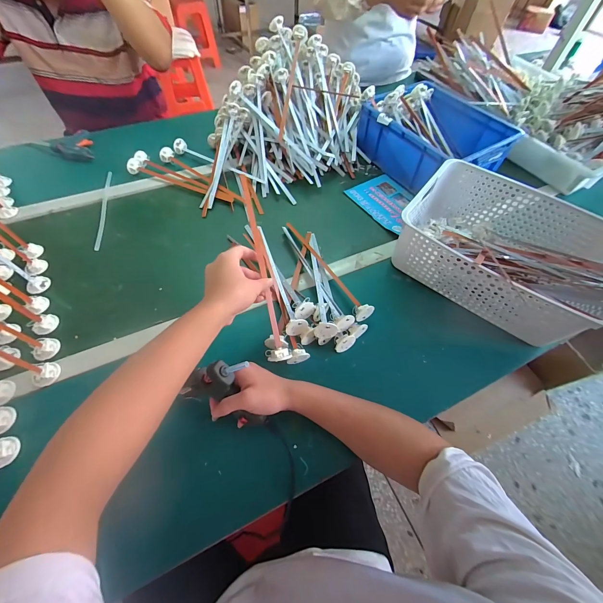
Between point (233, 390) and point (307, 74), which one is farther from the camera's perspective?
point (307, 74)

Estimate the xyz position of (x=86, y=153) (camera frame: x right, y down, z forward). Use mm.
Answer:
(-582, -400, 765)

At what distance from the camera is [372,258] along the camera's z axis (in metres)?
0.61

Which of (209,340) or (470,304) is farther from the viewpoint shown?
(470,304)

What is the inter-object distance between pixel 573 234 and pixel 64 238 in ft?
3.50

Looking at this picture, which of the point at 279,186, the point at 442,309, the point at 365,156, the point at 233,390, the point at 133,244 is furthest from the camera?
the point at 365,156

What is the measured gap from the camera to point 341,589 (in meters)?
0.32

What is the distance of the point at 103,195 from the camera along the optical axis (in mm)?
692

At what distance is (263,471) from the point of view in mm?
400

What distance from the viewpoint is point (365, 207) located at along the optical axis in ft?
2.31

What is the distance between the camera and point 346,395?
0.40m

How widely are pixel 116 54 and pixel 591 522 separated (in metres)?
2.48

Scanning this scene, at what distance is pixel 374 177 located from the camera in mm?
791

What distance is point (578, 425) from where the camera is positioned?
135.4cm

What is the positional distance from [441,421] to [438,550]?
1016 millimetres

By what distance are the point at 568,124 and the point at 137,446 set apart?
4.015ft

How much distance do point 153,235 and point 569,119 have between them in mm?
1151

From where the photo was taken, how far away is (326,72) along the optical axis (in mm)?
812

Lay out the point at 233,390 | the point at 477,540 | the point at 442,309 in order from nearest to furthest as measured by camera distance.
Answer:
the point at 477,540 → the point at 233,390 → the point at 442,309

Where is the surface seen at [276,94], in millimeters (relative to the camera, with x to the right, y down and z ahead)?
(-64, -532, 728)

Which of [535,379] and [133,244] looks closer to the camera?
[133,244]

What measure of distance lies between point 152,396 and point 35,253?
540 mm

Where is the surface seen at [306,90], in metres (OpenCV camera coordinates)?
(0.014, -0.575, 0.769)
